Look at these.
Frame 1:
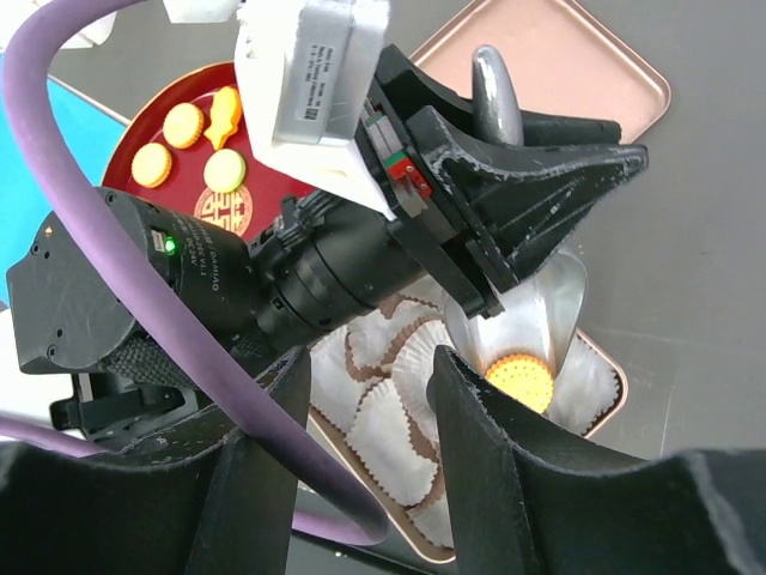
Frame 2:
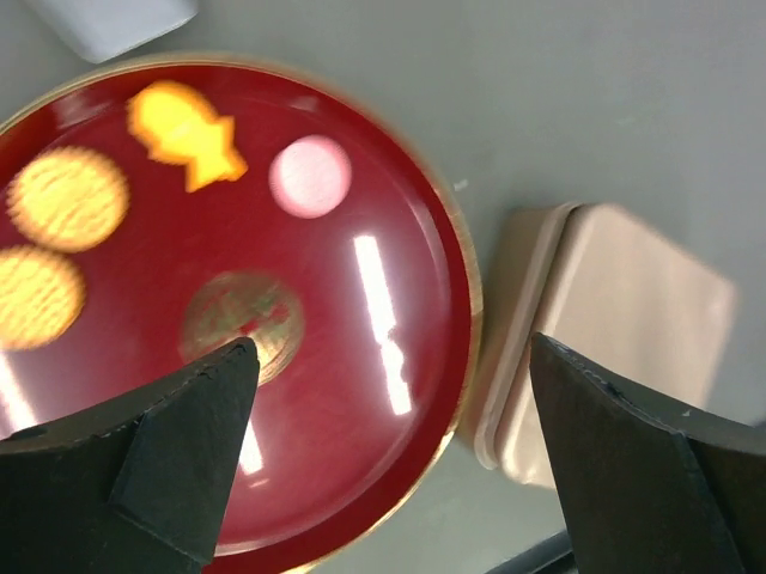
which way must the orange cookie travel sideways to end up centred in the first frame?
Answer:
left
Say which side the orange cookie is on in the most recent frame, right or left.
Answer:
left
